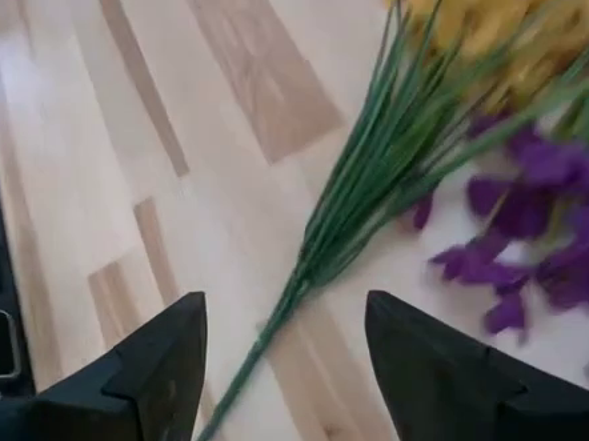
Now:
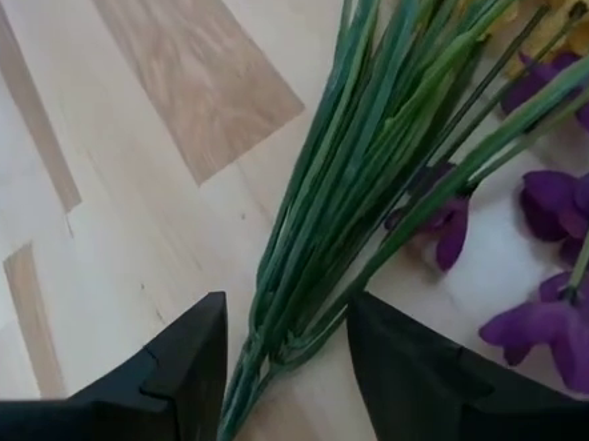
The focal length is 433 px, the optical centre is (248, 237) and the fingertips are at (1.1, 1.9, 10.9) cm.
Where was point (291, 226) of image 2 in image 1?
[330, 199]
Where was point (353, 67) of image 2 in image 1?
[376, 109]
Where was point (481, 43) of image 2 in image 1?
[456, 97]
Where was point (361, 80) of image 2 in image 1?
[379, 119]
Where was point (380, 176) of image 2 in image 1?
[385, 173]
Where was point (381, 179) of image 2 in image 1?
[385, 174]
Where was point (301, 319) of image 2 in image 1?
[329, 258]
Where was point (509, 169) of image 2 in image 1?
[460, 174]
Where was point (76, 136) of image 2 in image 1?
[186, 127]
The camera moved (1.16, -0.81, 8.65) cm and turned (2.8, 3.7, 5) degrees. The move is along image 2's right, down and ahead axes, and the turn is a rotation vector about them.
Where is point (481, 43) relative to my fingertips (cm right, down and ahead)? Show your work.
In image 1: (456, 97)
Lens distortion: small
Without the rotation = (456, 97) rotated by (-2.8, -3.7, -5) degrees = (408, 108)
Disparity in x = 408 - 481 = -73 px
Pixels from centre = 408 - 248 = 160 px
Depth = (focal length * move right - pixels from centre * move ahead) / disparity = (433 * 1.16 - 160 * 8.65) / (-73) = (502.28 - 1384) / (-73) = -881.72 / (-73) = 12.1 cm
Right of the camera = (x - centre x) * depth / focal length = (481 - 248) * 12.1 / 433 = 6.5 cm
Down from the camera = (y - centre y) * depth / focal length = (43 - 237) * 12.1 / 433 = -5.4 cm
From the fingertips = (right, down, depth) - fingertips = (6.5, -5.4, 12.1) - (1.1, 1.9, 10.9) = (5.4, -7.3, 1.2) cm
Between the fingers? no
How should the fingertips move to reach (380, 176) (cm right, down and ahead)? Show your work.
In image 1: (385, 173)
Lens distortion: small
Without the rotation = (385, 173) rotated by (-2.8, -3.7, -5) degrees = (349, 185)
Disparity in x = 349 - 380 = -31 px
Pixels from centre = 349 - 248 = 101 px
Depth = (focal length * move right - pixels from centre * move ahead) / disparity = (433 * 1.16 - 101 * 8.65) / (-31) = (502.28 - 873.65) / (-31) = -371.37 / (-31) = 12.0 cm
Right of the camera = (x - centre x) * depth / focal length = (380 - 248) * 12.0 / 433 = 3.7 cm
Down from the camera = (y - centre y) * depth / focal length = (176 - 237) * 12.0 / 433 = -1.7 cm
From the fingertips = (right, down, depth) - fingertips = (3.7, -1.7, 12.0) - (1.1, 1.9, 10.9) = (2.6, -3.6, 1.1) cm
Between the fingers? no
